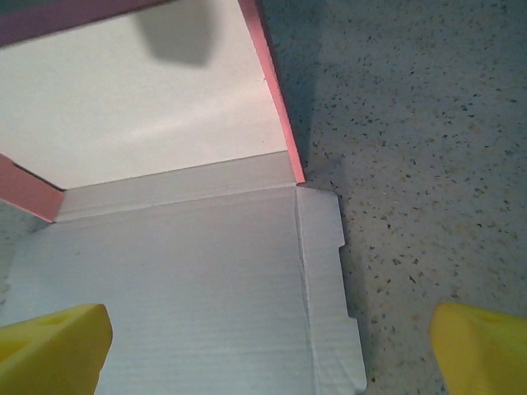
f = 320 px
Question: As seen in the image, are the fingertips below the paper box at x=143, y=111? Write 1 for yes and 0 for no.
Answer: 1

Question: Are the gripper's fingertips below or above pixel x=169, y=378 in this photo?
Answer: above

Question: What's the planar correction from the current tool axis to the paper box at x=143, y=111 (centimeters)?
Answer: left 7.3 and up 3.6

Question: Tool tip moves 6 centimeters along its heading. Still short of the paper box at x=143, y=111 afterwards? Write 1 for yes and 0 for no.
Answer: 1

